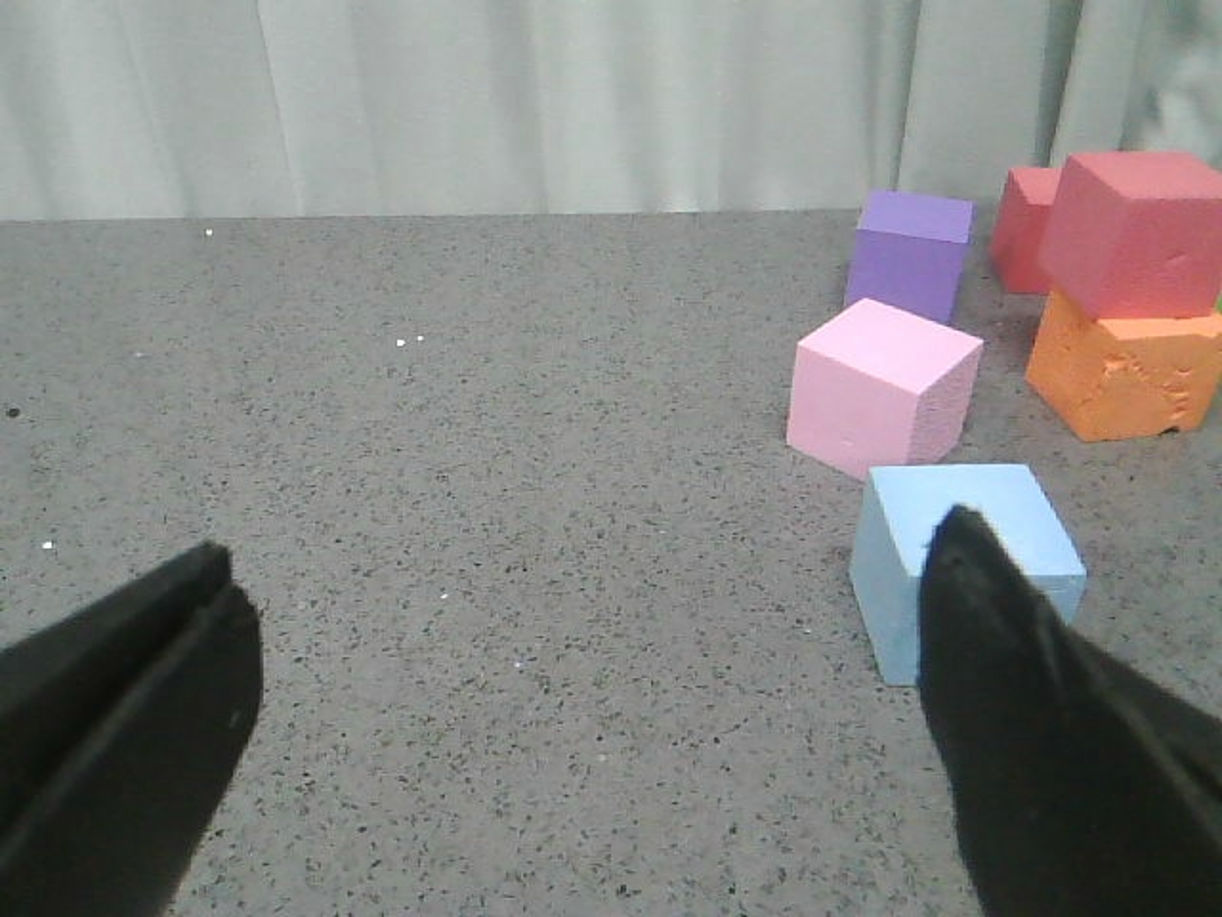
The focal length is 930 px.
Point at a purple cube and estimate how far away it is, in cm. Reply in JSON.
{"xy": [909, 249], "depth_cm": 52.9}
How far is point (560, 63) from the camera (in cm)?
65.3
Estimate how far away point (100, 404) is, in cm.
50.7
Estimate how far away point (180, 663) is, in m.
0.080
